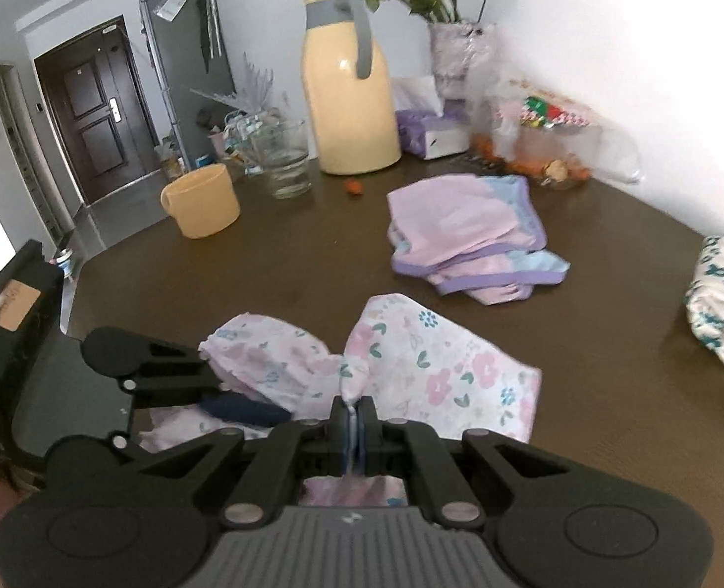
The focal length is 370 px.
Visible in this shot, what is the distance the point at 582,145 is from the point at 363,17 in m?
0.341

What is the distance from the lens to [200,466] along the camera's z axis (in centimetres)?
6.8

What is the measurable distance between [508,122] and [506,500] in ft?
1.266

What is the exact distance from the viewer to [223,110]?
7.796 feet

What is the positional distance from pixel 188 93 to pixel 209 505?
3084 mm

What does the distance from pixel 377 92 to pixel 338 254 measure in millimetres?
293

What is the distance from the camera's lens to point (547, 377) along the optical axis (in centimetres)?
24.6

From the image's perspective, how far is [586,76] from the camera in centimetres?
43.8

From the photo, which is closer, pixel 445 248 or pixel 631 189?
pixel 445 248

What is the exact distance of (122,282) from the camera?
0.452 m

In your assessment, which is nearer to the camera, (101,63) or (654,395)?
(654,395)

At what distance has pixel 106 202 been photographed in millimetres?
3616

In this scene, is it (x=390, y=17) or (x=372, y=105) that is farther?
(x=390, y=17)

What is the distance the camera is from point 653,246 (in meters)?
0.349

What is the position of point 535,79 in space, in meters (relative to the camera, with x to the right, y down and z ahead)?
(0.308, -0.386, 0.525)

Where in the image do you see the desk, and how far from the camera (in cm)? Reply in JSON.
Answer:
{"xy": [265, 268], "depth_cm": 40.9}

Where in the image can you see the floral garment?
[434, 367]

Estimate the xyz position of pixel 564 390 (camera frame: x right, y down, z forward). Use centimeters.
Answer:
(14.8, 6.8, 23.5)

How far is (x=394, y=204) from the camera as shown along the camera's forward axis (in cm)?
42.2
